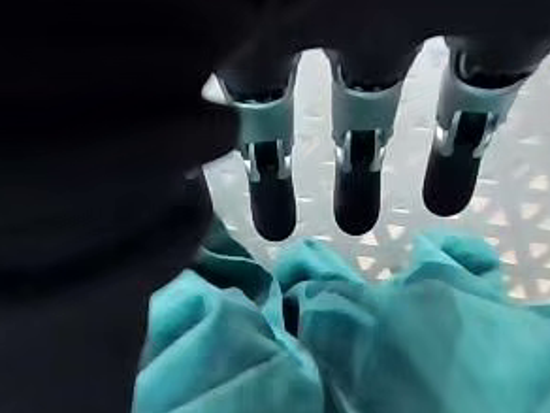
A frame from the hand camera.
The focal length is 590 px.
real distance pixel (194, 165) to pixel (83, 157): 1.5cm
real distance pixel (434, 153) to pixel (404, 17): 8.2cm
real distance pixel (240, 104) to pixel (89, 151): 9.5cm
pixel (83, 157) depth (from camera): 5.6cm
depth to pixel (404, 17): 8.6cm
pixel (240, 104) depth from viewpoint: 14.9cm
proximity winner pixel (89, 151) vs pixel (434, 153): pixel (89, 151)
